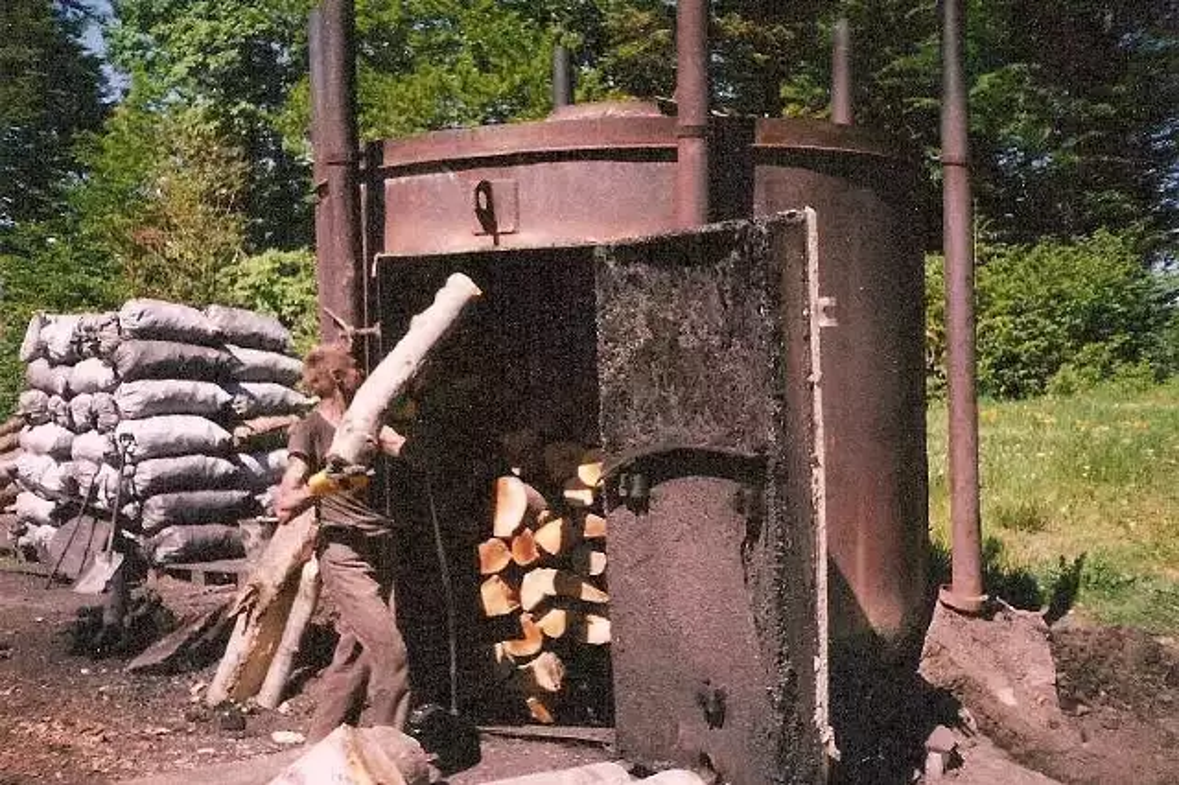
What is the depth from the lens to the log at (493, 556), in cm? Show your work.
Edge pixels: (494, 537), (494, 574)
Real size parallel to the image plane ~ 18.2 cm
Apparent size = 574 - 537 = 37 px
Focal length ~ 1180 px
Depth = focal length * real size / apparent size = 1180 * 18.2 / 37 = 580.4 cm
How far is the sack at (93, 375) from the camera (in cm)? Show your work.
Edge pixels: (68, 381), (117, 381)
Real size parallel to the image plane ~ 39.4 cm
Apparent size = 117 - 68 = 49 px
Depth = focal length * real size / apparent size = 1180 * 39.4 / 49 = 948.8 cm
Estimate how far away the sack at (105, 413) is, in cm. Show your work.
Edge pixels: (100, 392), (103, 433)
Real size parallel to the image plane ~ 31.3 cm
Apparent size = sqrt((103 - 100)**2 + (433 - 392)**2) = 41 px
Depth = focal length * real size / apparent size = 1180 * 31.3 / 41 = 900.8 cm
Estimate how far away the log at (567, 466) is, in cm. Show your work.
Edge pixels: (560, 441), (560, 485)
Real size parallel to the image plane ~ 22.2 cm
Apparent size = 485 - 441 = 44 px
Depth = focal length * real size / apparent size = 1180 * 22.2 / 44 = 595.4 cm
